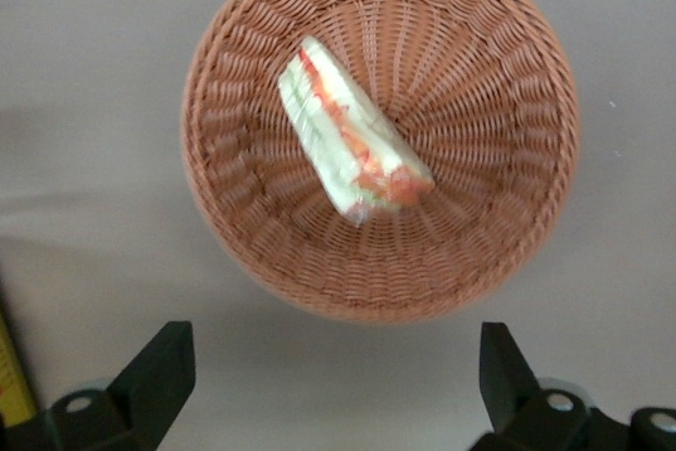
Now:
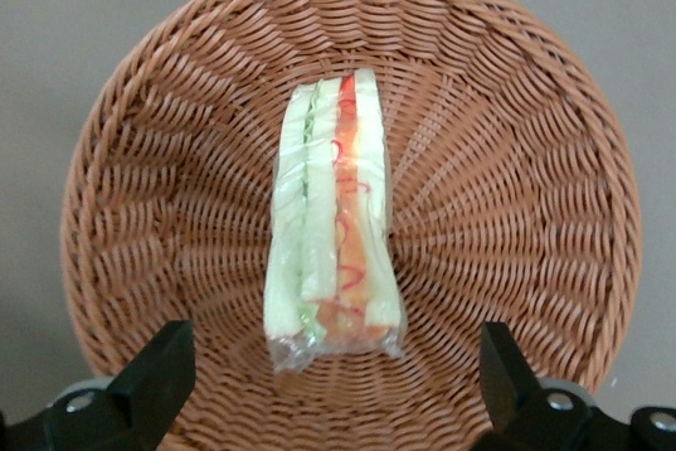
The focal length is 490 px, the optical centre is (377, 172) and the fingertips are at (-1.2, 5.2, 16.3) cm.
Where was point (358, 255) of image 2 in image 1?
[360, 144]
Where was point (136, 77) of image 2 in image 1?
[195, 110]
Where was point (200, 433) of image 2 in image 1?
[328, 289]
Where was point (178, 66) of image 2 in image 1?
[214, 90]
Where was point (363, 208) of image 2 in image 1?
[350, 118]
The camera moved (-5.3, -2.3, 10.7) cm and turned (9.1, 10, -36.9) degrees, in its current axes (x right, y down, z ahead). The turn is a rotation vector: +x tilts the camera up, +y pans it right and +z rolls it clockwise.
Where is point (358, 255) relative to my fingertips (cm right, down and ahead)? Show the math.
In image 1: (360, 144)
Lens distortion: small
Corrected for the turn = (360, 144) rotated by (-9.1, -10, 36.9) degrees = (275, 185)
Shift in x = 275 − 358 = -83 px
Pixels from centre = 275 − 377 = -102 px
Depth = (focal length × move right − pixels from centre × move ahead) ÷ shift = (490 × (-5.3) − (-102) × 10.7) ÷ (-83) = (-2597 − (-1091.4)) ÷ (-83) = -1505.6 ÷ (-83) = 18.1 cm
Right of the camera = (x − centre x) × depth ÷ focal length = (358 − 377) × 18.1 ÷ 490 = -0.7 cm
Down from the camera = (y − centre y) × depth ÷ focal length = (255 − 172) × 18.1 ÷ 490 = 3.1 cm
From the fingertips = (right, down, depth) − fingertips = (-0.7, 3.1, 18.1) − (-1.2, 5.2, 16.3) = (0.5, -2.1, 1.8) cm
Between the fingers? no
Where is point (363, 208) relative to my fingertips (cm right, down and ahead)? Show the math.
In image 1: (350, 118)
Lens distortion: small
Corrected for the turn = (350, 118) rotated by (-9.1, -10, 36.9) degrees = (283, 158)
Shift in x = 283 − 363 = -80 px
Pixels from centre = 283 − 377 = -94 px
Depth = (focal length × move right − pixels from centre × move ahead) ÷ shift = (490 × (-5.3) − (-94) × 10.7) ÷ (-80) = (-2597 − (-1005.8)) ÷ (-80) = -1591.2 ÷ (-80) = 19.9 cm
Right of the camera = (x − centre x) × depth ÷ focal length = (363 − 377) × 19.9 ÷ 490 = -0.6 cm
Down from the camera = (y − centre y) × depth ÷ focal length = (208 − 172) × 19.9 ÷ 490 = 1.5 cm
From the fingertips = (right, down, depth) − fingertips = (-0.6, 1.5, 19.9) − (-1.2, 5.2, 16.3) = (0.6, -3.7, 3.6) cm
Between the fingers? no
